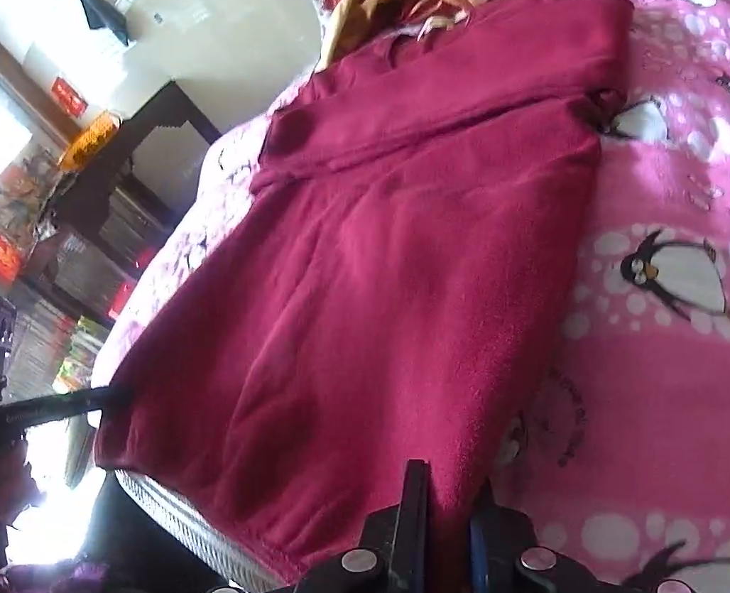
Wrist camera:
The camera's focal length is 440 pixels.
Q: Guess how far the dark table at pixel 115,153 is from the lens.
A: roughly 1511 millimetres
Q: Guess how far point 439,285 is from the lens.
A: roughly 219 millimetres
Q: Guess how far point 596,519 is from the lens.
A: roughly 120 millimetres
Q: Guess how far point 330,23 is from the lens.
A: roughly 519 millimetres
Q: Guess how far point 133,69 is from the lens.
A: roughly 1701 millimetres
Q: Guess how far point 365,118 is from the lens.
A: roughly 403 millimetres
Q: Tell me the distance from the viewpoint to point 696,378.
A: roughly 130 millimetres
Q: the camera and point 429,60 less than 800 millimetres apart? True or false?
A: true
